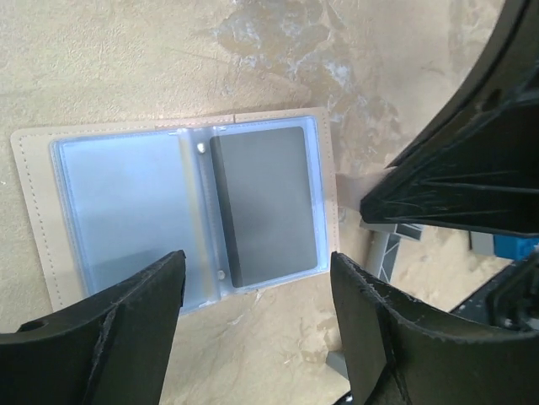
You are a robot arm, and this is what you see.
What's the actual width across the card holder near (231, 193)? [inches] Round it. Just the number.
4

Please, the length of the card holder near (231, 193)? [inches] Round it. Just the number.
6

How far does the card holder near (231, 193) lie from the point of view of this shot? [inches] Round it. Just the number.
7

